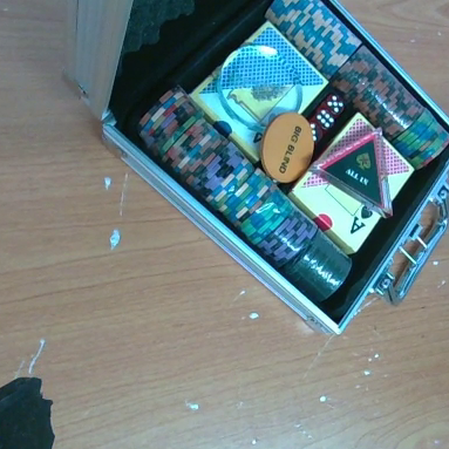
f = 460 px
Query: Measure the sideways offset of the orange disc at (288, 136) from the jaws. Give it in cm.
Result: right: 1.7
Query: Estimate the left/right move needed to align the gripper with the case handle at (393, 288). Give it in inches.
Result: right: 3.8
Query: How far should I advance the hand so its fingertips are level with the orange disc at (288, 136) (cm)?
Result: 24.7
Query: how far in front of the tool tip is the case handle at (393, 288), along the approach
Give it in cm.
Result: 22.6
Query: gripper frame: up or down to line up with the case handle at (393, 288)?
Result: down
